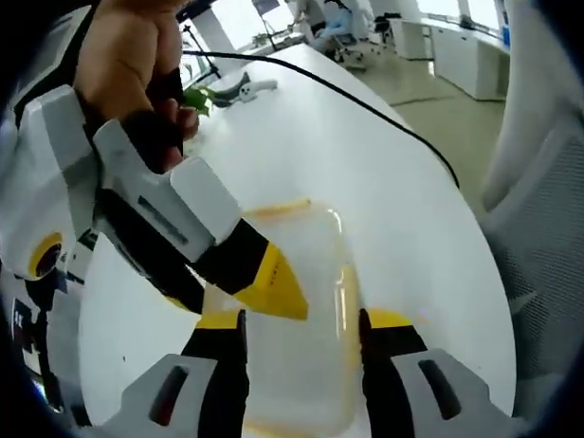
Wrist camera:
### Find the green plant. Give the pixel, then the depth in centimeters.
<194, 92>, 41.2 cm

